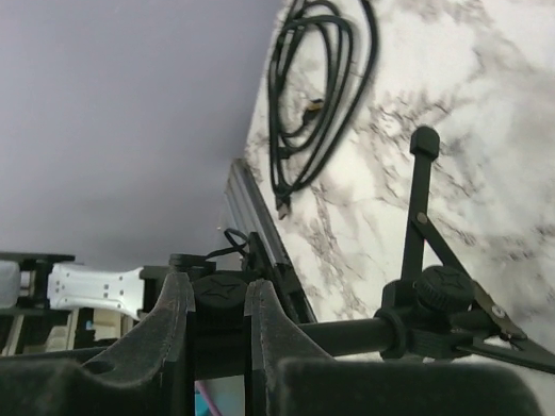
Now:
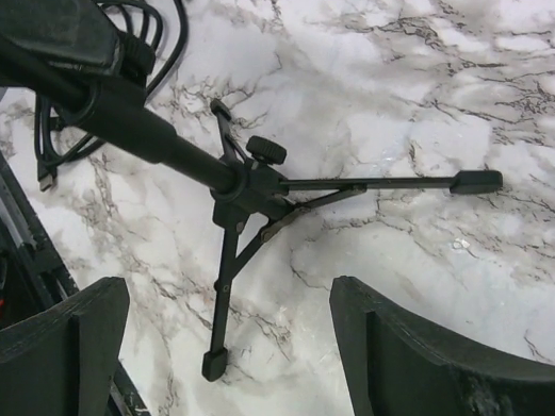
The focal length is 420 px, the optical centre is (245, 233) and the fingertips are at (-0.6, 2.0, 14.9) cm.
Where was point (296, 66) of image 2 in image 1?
[502, 65]
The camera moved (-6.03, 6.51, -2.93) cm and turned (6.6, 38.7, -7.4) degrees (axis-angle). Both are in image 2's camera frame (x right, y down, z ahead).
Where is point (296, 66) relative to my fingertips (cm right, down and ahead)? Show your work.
Match in image 1: (502, 65)
Lens distortion: small
With the camera's turn undone = (502, 65) rotated by (-6.6, -38.7, 7.4) degrees = (202, 152)
Shift in x = 202 - 296 = -94 px
Pixels from centre = 202 - 245 = -43 px
Depth = (focal length * move right - pixels from centre * move ahead) / shift = (420 * (-6.03) - (-43) * (-2.93)) / (-94) = (-2532.6 - 125.99) / (-94) = -2658.59 / (-94) = 28.3 cm
Right of the camera = (x - centre x) * depth / focal length = (296 - 245) * 28.3 / 420 = 3.4 cm
Down from the camera = (y - centre y) * depth / focal length = (66 - 233) * 28.3 / 420 = -11.3 cm
Offset = (right, down, depth) - fingertips = (3.4, -11.3, 28.3) - (-0.6, 2.0, 14.9) = (4.0, -13.3, 13.4) cm
Between the fingers? no
